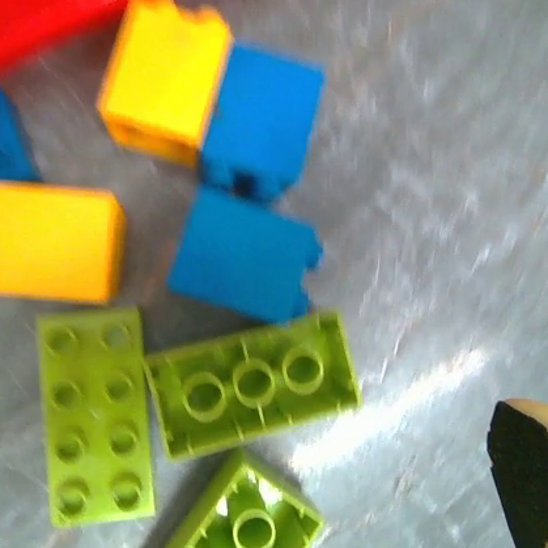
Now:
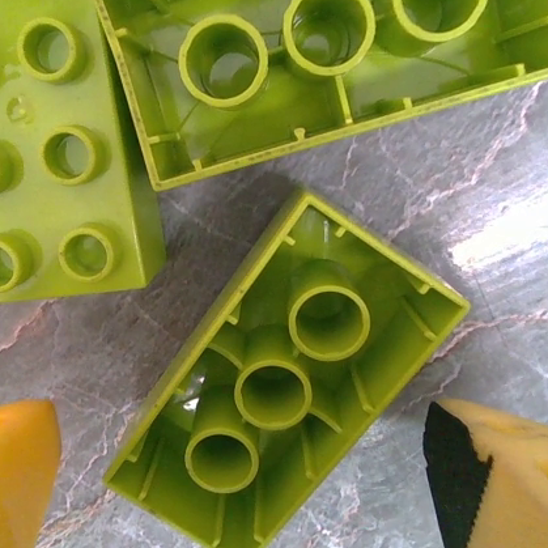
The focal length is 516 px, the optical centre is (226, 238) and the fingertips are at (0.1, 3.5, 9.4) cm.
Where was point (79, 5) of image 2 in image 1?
[135, 367]
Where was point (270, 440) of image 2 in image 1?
out of view
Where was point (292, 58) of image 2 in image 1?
[237, 397]
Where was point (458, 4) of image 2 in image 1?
[311, 375]
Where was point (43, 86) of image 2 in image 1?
[112, 405]
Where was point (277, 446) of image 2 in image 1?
out of view
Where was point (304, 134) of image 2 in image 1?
[242, 433]
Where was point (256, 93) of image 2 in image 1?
[220, 414]
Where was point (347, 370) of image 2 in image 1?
out of view
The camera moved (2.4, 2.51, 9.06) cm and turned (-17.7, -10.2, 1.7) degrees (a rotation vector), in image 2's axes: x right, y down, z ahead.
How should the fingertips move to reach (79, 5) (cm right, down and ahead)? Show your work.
Match in image 1: (135, 367)
Lens distortion: small
Corrected for the turn = (135, 367) rotated by (17.7, 10.2, -1.7) degrees = (231, 205)
Disparity in y = 205 − 5 = 200 px
Pixels from centre = 205 − 238 = -33 px
Depth = (focal length × move down − pixels from centre × move ahead) ÷ disparity = (516 × 2.51 − (-33) × 9.06) ÷ 200 = (1295.16 − (-298.98)) ÷ 200 = 1594.14 ÷ 200 = 8.0 cm
Right of the camera = (x − centre x) × depth ÷ focal length = (79 − 226) × 8.0 ÷ 516 = -2.3 cm
Down from the camera = (y − centre y) × depth ÷ focal length = (5 − 238) × 8.0 ÷ 516 = -3.6 cm
Offset = (right, down, depth) − fingertips = (-2.3, -3.6, 8.0) − (0.1, 3.5, 9.4) = (-2.4, -7.1, -1.4) cm
Between the fingers? no
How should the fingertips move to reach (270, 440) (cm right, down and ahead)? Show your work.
Match in image 1: out of view, so can't triangulate
Depth by eye ≈ 10.5 cm
Right of the camera = (x − centre x) × depth ÷ focal length = (270 − 226) × 10.5 ÷ 516 = 0.9 cm
Down from the camera = (y − centre y) × depth ÷ focal length = (440 − 238) × 10.5 ÷ 516 = 4.1 cm
Offset = (right, down, depth) − fingertips = (0.9, 4.1, 10.5) − (0.1, 3.5, 9.4) = (0.8, 0.6, 1.1) cm
Between the fingers? maybe
